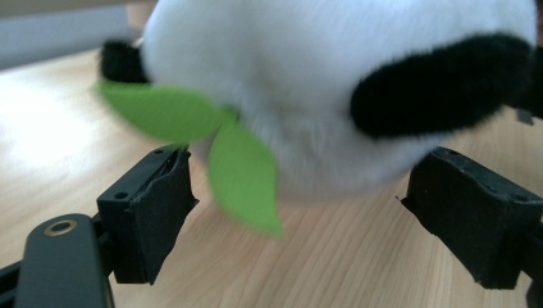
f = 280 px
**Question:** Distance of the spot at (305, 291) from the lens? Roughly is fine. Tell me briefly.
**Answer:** Around 18 centimetres.

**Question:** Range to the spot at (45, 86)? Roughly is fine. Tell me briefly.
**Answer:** 29 centimetres from the camera.

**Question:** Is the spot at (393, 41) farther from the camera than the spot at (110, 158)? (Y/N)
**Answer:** N.

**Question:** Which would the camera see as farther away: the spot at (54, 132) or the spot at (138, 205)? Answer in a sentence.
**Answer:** That would be the spot at (54, 132).

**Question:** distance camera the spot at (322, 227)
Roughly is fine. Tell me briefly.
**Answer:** Around 21 centimetres.

